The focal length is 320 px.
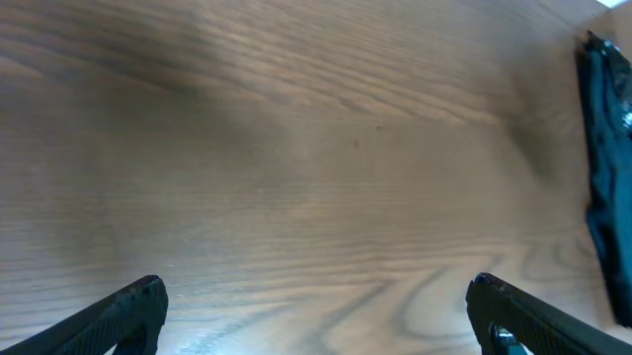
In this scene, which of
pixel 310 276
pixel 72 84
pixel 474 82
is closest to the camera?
pixel 72 84

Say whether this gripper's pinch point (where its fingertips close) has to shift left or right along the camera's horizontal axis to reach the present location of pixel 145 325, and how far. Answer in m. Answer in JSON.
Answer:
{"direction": "left", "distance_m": 0.045}

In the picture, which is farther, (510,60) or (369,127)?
(510,60)

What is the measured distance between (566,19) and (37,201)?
35.55 inches

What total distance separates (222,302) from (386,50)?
32.3 centimetres

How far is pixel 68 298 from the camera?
0.203 m

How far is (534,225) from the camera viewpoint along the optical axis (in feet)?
1.567

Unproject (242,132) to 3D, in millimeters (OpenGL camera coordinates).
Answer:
(-66, 40, -278)

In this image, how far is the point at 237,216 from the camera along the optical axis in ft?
0.867

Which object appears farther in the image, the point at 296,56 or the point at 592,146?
the point at 592,146

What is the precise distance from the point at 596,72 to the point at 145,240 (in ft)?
2.644

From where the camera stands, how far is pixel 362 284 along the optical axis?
313 mm

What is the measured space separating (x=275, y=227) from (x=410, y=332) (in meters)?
0.186

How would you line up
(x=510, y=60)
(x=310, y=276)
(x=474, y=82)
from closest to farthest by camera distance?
(x=310, y=276), (x=474, y=82), (x=510, y=60)

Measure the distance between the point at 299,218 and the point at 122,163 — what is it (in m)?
0.146

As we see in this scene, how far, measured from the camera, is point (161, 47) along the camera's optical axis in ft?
0.841

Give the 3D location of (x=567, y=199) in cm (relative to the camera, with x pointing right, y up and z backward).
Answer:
(42.2, -3.6, -53.9)

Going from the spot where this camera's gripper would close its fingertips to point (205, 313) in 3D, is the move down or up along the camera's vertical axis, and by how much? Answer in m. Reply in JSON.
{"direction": "down", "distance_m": 0.068}

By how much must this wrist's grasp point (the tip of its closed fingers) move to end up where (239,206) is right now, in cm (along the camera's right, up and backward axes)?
(-6.5, 1.0, -17.1)

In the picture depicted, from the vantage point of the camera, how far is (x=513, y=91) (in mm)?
511

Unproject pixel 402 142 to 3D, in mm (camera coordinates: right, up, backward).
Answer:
(97, 41, -371)

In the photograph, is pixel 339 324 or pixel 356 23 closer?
pixel 339 324

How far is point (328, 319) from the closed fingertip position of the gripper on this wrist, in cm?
21.6

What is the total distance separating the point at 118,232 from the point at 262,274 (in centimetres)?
11.1

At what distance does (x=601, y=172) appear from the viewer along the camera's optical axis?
1.890 feet

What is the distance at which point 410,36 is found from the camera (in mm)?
409

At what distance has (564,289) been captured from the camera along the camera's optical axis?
19.26 inches
